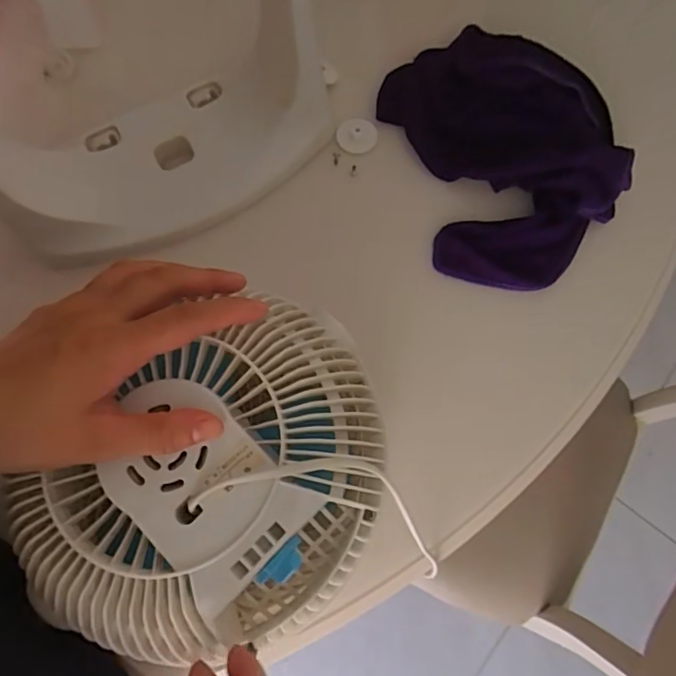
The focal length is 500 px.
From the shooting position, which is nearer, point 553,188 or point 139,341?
point 139,341

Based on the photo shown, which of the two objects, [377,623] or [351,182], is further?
[377,623]

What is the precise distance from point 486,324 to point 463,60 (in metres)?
0.235

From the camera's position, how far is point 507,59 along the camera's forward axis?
1.386 feet

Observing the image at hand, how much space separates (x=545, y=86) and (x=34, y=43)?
0.478 meters

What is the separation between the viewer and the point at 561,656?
3.003 ft

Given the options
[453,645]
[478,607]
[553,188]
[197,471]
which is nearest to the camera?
[197,471]

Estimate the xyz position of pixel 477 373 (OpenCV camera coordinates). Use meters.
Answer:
(0.109, 0.028, 0.394)

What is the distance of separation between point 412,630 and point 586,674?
0.310 metres

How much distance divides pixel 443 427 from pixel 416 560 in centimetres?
9.7

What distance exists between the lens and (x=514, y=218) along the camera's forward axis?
415mm

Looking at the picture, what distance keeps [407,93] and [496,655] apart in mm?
987

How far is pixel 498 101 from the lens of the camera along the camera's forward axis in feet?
1.371

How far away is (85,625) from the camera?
0.245 m

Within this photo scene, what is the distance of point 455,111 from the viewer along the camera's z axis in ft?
1.415

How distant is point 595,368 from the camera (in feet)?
1.258

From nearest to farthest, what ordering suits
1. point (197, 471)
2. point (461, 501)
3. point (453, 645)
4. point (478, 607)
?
point (197, 471) → point (461, 501) → point (478, 607) → point (453, 645)

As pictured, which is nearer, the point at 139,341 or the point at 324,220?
the point at 139,341

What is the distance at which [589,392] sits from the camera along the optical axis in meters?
0.379

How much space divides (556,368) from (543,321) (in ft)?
0.124

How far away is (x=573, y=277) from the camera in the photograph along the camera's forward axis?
401 mm

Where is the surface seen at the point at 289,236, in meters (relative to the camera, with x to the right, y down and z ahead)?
(-0.043, -0.089, 0.441)

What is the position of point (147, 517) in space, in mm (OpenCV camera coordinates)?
(-91, 85, 240)
